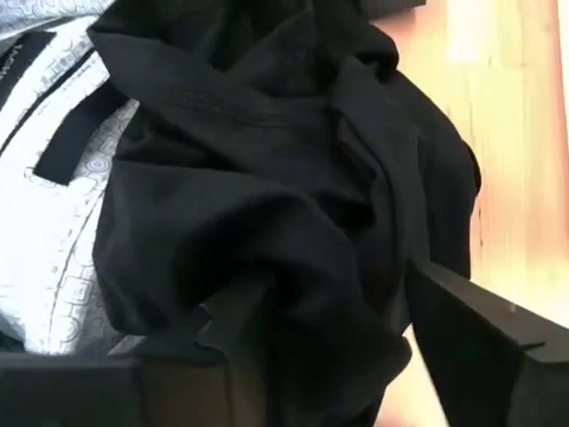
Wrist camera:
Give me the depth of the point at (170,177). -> 9.7 cm
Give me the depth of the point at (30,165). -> 12.5 cm
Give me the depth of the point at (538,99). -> 21.4 cm
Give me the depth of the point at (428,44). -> 21.6 cm
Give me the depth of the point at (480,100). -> 21.4 cm
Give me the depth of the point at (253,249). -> 9.1 cm
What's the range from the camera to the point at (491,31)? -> 21.8 cm
